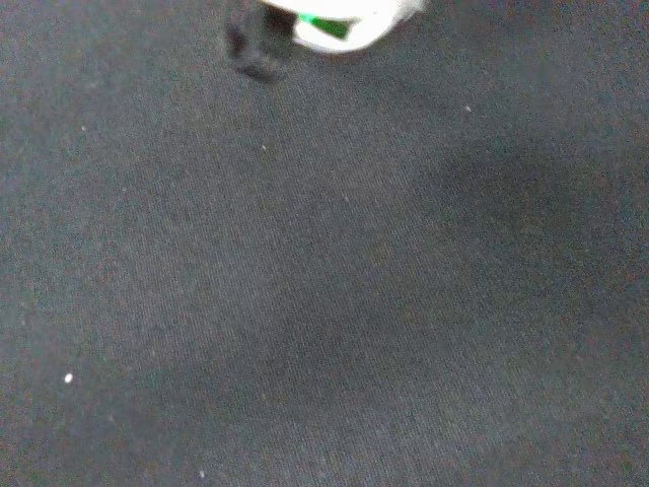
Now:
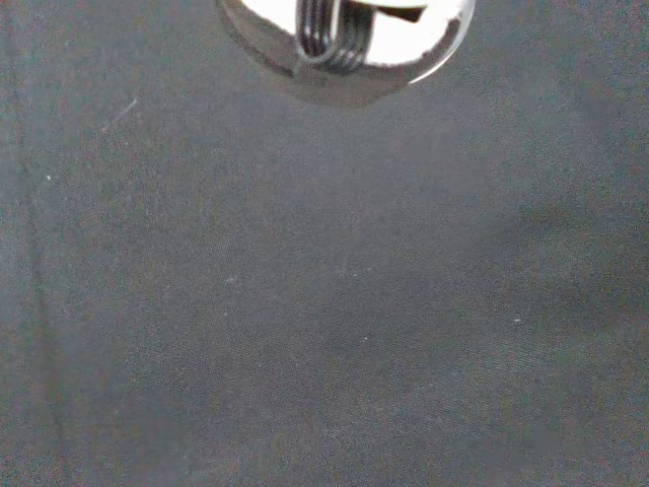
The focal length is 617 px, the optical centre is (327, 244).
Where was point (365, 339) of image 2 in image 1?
[267, 151]
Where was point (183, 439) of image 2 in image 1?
[25, 286]
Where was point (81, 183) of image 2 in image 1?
out of view
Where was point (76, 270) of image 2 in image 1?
out of view
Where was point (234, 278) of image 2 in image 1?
[99, 85]
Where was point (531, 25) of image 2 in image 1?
out of view
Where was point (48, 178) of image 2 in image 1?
out of view
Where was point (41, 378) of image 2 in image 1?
out of view
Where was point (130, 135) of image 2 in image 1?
out of view
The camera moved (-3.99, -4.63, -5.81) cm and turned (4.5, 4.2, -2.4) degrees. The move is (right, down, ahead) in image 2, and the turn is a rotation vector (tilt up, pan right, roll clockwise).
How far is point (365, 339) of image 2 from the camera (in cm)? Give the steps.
Match in image 1: (267, 151)
Lens distortion: small
With the camera's turn undone = (267, 151) rotated by (-4.5, -4.2, 2.4) degrees = (225, 196)
Parallax in y = 196 - 339 = -143 px
Pixels from centre = 196 - 244 = -48 px
Depth = (focal length * move down - pixels from centre * move ahead) / parallax = (617 * (-4.63) - (-48) * (-5.81)) / (-143) = (-2856.71 - 278.88) / (-143) = -3135.59 / (-143) = 21.9 cm
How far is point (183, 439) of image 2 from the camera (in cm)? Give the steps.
Match in image 1: (25, 286)
Lens distortion: small
With the camera's turn undone = (25, 286) rotated by (-4.5, -4.2, 2.4) degrees = (-39, 323)
Parallax in x = -39 - 183 = -222 px
Pixels from centre = -39 - 327 = -366 px
Depth = (focal length * move right - pixels from centre * move ahead) / parallax = (617 * (-3.99) - (-366) * (-5.81)) / (-222) = (-2461.83 - 2126.46) / (-222) = -4588.29 / (-222) = 20.7 cm
